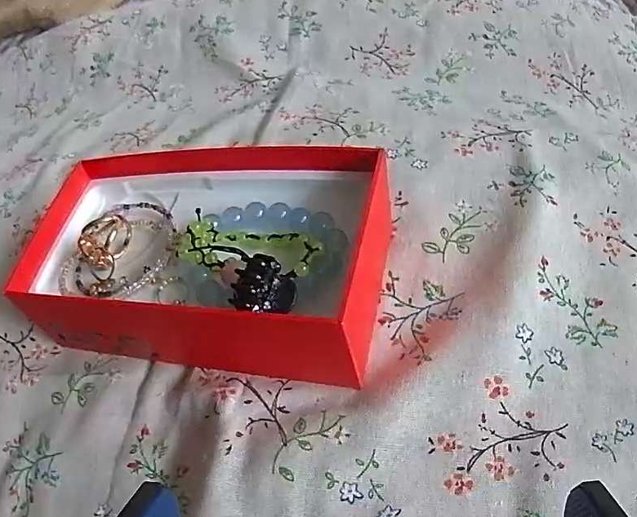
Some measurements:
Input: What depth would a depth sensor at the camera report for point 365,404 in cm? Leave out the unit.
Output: 20.4
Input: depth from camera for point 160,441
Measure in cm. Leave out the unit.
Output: 21.8
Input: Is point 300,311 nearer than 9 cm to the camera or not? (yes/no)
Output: No.
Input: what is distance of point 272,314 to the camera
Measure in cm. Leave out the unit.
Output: 17.8
